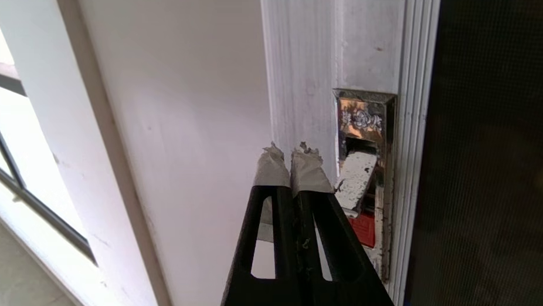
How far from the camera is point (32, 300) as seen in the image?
2022 mm

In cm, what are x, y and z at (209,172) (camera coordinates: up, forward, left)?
(-3.4, 63.2, 10.4)

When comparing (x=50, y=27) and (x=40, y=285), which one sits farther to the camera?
(x=40, y=285)

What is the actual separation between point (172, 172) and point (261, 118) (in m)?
0.296

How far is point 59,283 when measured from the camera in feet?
6.799

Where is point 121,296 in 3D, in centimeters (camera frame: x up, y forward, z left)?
(-49.6, 126.6, 52.3)

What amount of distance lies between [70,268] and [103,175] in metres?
1.068

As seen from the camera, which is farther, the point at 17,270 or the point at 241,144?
the point at 17,270

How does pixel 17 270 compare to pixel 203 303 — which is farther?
pixel 17 270

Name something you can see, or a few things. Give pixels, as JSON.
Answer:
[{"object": "latch", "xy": [363, 181]}]

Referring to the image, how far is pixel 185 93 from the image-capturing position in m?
0.585

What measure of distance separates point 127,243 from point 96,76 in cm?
44.8

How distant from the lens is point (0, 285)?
2.150m

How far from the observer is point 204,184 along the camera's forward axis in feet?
2.161

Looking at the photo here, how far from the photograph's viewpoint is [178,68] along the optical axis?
571mm

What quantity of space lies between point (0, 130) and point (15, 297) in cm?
95.0

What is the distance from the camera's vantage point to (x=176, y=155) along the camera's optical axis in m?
0.686

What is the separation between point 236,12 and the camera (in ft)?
1.470
